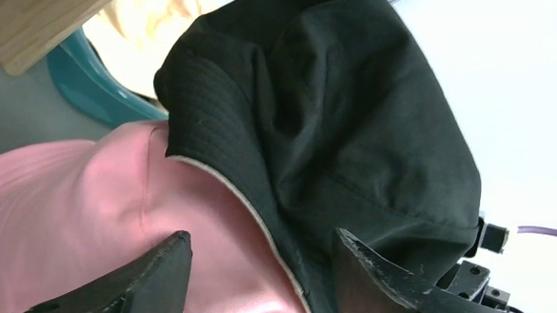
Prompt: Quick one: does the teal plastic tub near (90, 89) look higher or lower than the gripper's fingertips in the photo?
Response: higher

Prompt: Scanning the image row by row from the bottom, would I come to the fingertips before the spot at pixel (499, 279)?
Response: no

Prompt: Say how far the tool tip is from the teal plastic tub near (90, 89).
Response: roughly 33.1 cm

